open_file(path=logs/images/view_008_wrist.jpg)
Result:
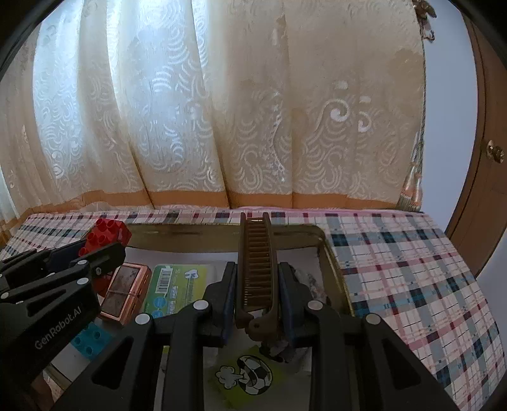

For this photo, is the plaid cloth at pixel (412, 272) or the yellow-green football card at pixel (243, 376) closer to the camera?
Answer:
yellow-green football card
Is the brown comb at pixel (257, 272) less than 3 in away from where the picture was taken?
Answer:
no
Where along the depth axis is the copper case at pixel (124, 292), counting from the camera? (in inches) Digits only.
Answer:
5.8
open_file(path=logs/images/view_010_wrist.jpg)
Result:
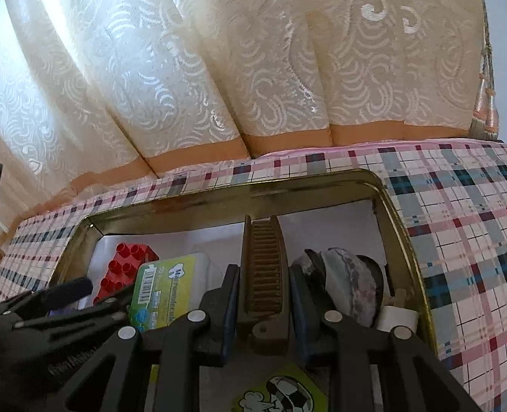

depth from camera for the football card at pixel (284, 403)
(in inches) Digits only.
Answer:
3.0
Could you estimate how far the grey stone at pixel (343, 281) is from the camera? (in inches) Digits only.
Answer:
3.7
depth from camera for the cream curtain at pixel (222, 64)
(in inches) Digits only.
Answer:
7.9
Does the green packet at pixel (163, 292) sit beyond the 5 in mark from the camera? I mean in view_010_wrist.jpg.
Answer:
no
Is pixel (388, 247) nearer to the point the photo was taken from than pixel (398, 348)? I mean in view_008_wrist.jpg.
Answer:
no
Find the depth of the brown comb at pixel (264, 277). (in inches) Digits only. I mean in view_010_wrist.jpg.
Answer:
4.4
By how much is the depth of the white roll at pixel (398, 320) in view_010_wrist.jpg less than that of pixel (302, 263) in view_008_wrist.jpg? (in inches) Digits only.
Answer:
4.4
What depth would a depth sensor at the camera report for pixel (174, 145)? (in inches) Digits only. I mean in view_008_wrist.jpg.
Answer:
9.7
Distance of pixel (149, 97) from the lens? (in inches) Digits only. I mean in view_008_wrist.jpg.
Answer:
7.8
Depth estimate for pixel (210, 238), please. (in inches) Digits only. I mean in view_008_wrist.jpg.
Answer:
8.1
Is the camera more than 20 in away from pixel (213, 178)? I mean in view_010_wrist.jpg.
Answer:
no
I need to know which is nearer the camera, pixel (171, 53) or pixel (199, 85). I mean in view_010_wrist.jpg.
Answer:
pixel (171, 53)
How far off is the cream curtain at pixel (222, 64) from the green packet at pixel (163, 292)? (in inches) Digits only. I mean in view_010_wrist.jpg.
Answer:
8.2
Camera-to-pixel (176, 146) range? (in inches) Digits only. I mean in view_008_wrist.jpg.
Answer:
9.8
